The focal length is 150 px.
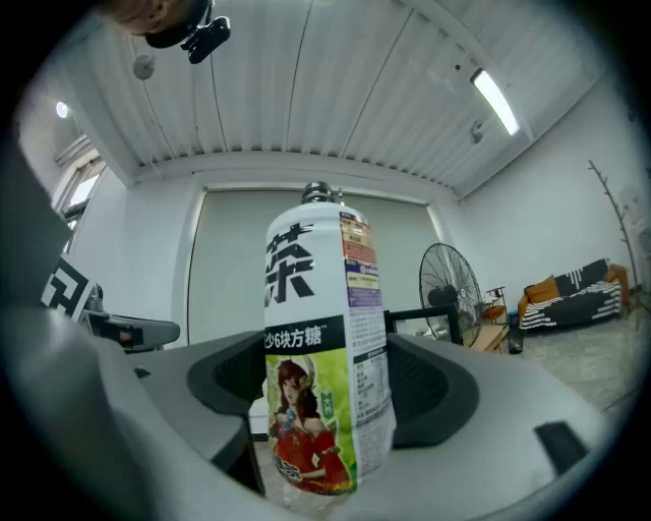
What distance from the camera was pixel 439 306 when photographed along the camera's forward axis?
0.582 metres

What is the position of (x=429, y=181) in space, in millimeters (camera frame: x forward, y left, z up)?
(2423, -1964, 1455)

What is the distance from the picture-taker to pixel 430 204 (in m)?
2.534

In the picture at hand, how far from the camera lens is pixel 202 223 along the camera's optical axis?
1.497 m

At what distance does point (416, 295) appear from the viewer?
6.164 ft

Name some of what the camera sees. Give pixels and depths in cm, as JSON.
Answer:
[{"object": "bottle", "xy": [323, 356], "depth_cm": 5.8}]

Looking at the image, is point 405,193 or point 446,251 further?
point 405,193

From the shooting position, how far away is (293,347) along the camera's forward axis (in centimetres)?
6.3

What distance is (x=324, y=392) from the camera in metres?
0.054

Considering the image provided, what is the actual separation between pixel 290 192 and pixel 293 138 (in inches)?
26.73

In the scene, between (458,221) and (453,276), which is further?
(458,221)

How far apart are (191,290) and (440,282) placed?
2221 mm

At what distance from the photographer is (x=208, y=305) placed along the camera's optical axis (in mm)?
1259

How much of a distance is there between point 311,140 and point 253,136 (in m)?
0.703

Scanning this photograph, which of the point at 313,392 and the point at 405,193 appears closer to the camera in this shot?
the point at 313,392

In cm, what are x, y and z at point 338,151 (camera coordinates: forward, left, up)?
(181.8, -15.9, 143.7)

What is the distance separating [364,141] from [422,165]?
1.159 m

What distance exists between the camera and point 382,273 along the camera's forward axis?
185.5 centimetres
